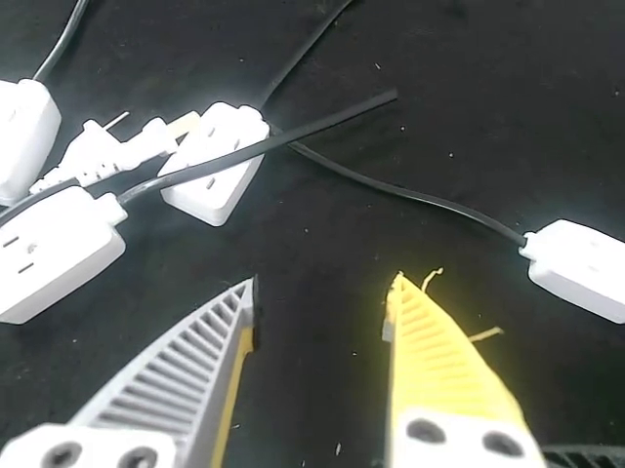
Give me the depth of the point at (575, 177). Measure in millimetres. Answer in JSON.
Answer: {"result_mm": 237}
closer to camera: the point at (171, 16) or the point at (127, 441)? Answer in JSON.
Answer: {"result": "point at (127, 441)"}
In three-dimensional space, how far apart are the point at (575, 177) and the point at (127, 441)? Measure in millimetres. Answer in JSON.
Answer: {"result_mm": 248}
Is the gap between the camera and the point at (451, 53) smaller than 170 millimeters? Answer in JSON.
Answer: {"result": false}
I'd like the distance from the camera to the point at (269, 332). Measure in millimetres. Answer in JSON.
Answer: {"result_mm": 181}
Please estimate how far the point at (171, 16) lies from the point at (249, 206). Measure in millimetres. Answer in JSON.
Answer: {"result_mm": 126}
